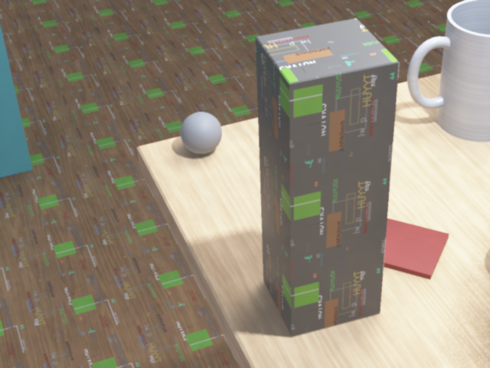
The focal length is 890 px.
depth to the tile at (413, 248) (mm): 724
farther target (the ball at (200, 133), the box at (325, 170)): ball
d_depth(the mug at (460, 73), the point at (259, 37)) (mm): 245
